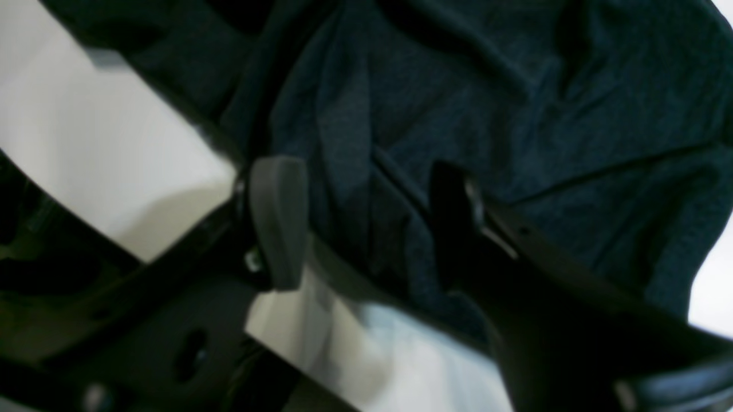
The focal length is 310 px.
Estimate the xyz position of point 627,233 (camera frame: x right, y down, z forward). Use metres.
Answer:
(0.102, 0.011, 0.122)

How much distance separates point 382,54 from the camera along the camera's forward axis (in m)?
0.138

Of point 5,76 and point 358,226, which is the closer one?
point 358,226

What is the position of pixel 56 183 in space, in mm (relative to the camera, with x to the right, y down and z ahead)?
(-154, -11, 154)

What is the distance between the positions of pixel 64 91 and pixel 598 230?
26.4cm

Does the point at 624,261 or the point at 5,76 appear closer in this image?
the point at 624,261

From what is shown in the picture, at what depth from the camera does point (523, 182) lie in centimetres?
12.5

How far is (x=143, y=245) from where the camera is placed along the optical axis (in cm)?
14.9

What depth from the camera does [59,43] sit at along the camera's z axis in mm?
168

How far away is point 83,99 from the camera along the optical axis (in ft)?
0.533

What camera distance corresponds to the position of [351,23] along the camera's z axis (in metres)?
0.139

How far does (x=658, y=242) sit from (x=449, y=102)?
10.3 centimetres

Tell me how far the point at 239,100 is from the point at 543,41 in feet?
0.467

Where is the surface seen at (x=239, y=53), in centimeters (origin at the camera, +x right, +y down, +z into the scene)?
(-5.7, -6.8, 13.9)

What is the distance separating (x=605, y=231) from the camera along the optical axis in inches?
4.82

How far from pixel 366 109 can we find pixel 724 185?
0.518 feet

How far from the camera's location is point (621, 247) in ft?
0.397

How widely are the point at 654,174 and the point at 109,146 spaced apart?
258 mm

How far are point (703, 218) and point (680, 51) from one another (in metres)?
0.083

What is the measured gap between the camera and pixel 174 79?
0.138 metres
